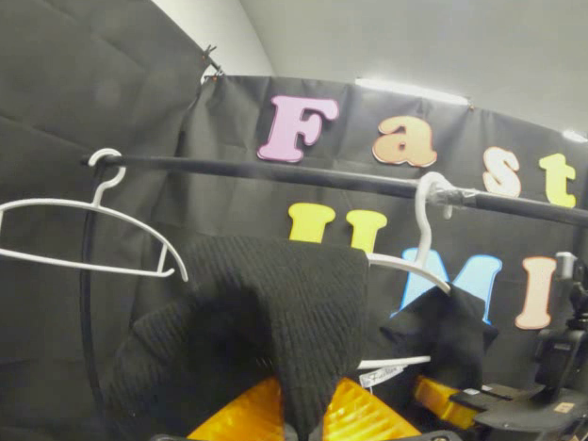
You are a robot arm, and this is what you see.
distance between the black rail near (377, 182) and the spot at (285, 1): 91.4 inches.
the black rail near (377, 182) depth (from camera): 11.5 inches.
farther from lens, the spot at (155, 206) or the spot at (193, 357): The spot at (155, 206).
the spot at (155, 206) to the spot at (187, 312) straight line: 42.7 inches.
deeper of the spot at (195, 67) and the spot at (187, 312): The spot at (195, 67).
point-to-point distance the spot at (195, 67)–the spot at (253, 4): 49.4 inches.
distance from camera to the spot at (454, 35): 62.8 inches.
